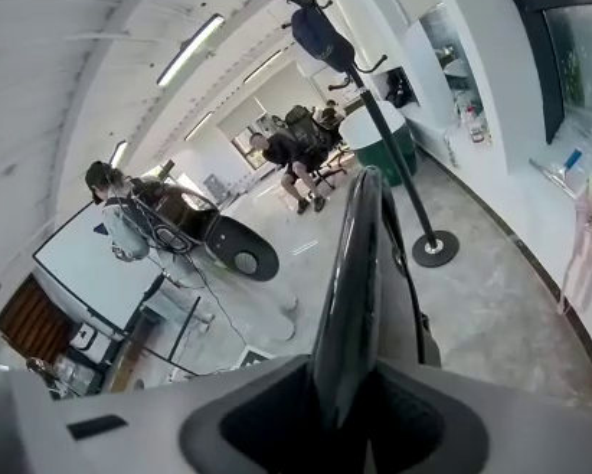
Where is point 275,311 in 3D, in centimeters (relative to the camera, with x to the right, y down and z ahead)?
(-14.7, 50.8, 144.3)

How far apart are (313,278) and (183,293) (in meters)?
1.682

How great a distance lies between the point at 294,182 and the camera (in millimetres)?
2966

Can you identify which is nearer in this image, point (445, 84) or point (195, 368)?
point (445, 84)

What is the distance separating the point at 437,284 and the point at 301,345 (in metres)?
0.931

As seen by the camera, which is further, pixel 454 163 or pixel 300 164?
pixel 300 164

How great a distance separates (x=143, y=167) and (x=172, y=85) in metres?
2.362

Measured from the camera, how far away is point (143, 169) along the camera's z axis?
4823 millimetres

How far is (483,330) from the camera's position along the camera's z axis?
0.677m

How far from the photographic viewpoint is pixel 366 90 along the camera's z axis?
29.88 inches

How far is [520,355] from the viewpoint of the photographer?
49.8 cm

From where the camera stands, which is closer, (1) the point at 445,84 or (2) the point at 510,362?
(2) the point at 510,362

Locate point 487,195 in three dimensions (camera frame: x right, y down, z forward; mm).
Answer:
(1086, -266, 953)

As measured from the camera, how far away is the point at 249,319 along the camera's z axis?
1.359 meters

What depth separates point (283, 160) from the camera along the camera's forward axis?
2904 mm

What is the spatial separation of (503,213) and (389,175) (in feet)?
4.060

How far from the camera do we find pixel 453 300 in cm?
87.5
